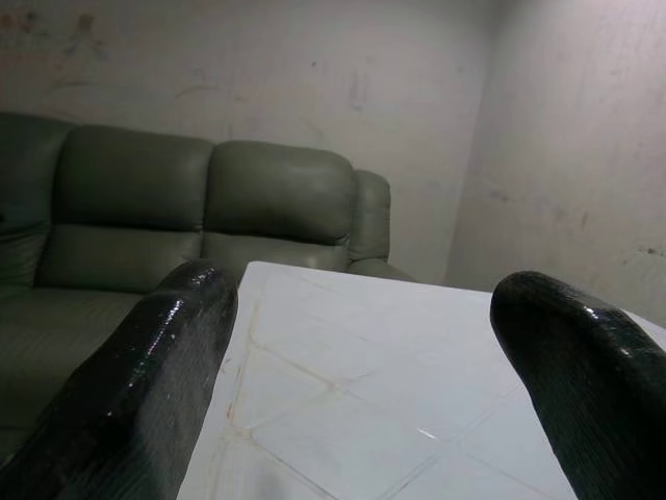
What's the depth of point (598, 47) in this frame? About 1.097 m
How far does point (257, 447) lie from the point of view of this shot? About 0.318 m
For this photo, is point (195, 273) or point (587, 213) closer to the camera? Point (195, 273)
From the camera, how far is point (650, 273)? About 0.899 m
